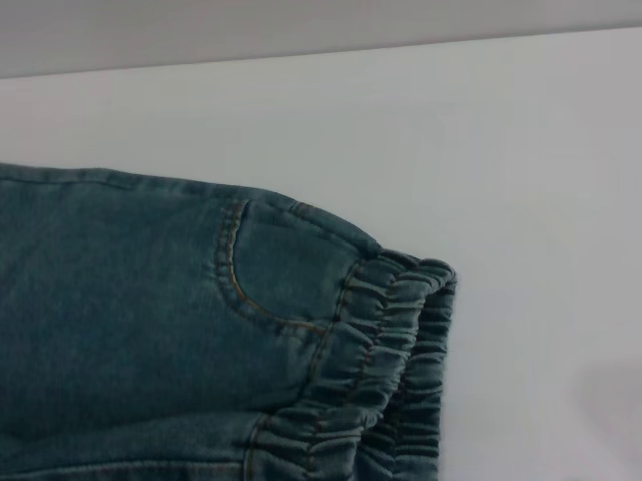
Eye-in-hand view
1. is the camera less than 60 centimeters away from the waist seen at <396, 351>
yes
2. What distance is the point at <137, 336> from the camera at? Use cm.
roughly 32.3 centimeters
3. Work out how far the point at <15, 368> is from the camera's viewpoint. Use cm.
roughly 32.5 centimeters
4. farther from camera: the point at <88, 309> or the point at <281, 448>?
the point at <88, 309>
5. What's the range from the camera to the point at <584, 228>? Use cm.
roughly 32.5 centimeters
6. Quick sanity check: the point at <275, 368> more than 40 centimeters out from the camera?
no
